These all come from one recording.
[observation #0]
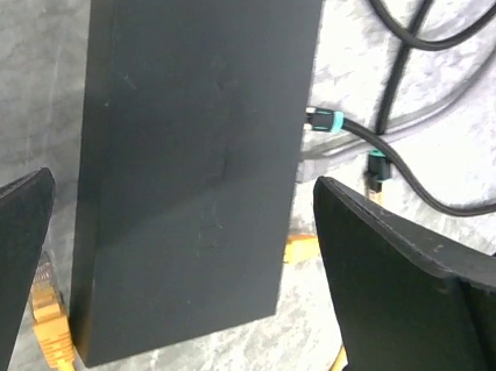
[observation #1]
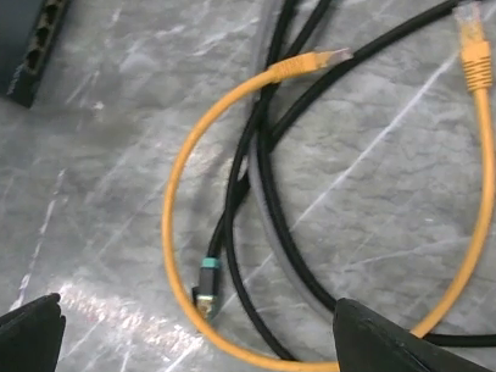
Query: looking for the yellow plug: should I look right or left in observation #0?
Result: left
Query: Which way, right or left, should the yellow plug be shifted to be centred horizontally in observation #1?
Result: left
